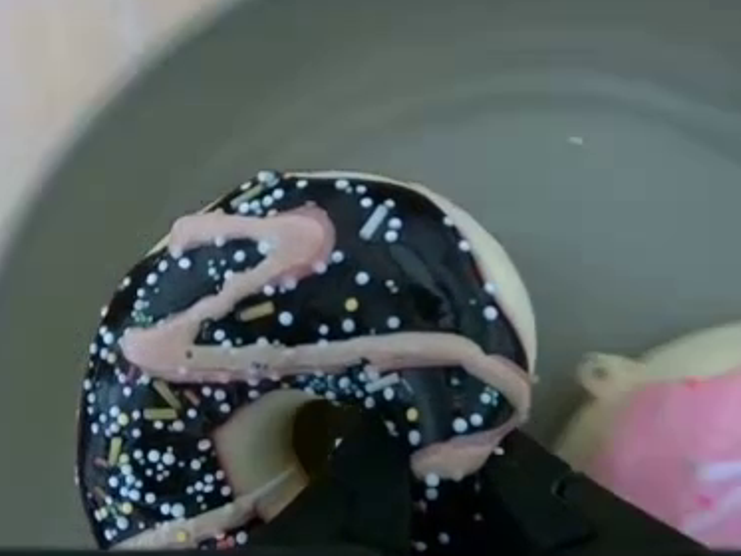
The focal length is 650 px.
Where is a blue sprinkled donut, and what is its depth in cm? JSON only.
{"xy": [322, 290], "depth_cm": 8.5}
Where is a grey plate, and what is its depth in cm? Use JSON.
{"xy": [698, 114], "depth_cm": 10.8}
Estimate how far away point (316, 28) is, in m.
0.12
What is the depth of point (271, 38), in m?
0.12
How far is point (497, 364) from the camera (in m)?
0.08
